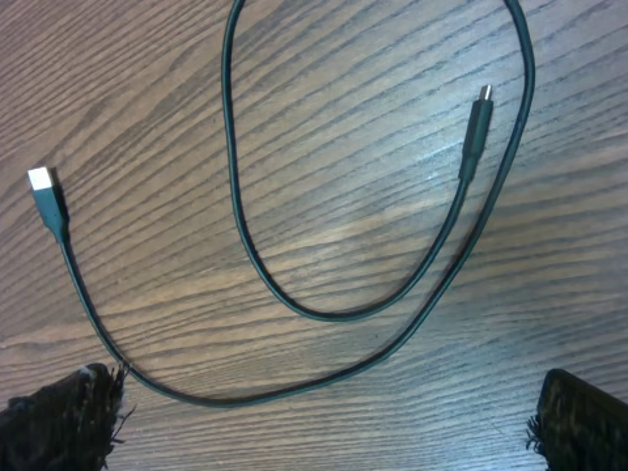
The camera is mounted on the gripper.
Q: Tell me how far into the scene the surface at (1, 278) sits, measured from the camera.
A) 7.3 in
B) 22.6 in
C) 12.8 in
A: C
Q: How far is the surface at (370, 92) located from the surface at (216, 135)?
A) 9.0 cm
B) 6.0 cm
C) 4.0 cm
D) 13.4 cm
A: A
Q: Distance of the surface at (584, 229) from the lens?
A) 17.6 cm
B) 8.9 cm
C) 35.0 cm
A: A
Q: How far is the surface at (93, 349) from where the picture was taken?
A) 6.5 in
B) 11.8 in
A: B
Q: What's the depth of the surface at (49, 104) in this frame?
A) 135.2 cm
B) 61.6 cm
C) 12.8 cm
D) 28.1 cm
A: D
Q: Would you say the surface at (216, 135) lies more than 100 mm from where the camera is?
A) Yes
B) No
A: A
